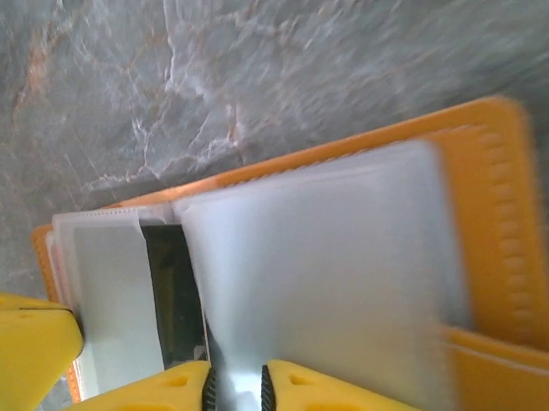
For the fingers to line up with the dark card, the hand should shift 18 mm to the left.
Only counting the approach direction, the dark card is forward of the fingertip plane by 16 mm.
